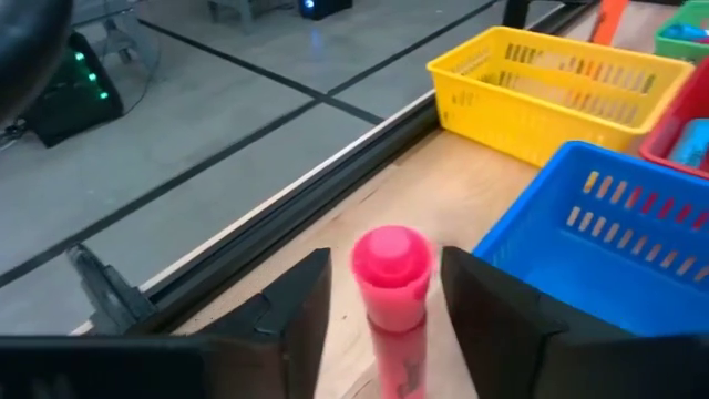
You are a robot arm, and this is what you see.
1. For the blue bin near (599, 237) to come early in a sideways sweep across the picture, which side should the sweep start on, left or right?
Right
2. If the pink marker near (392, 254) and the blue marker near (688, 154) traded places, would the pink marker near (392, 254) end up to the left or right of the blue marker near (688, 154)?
Right
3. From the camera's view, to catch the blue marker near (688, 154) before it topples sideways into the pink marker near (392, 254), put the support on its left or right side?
Left
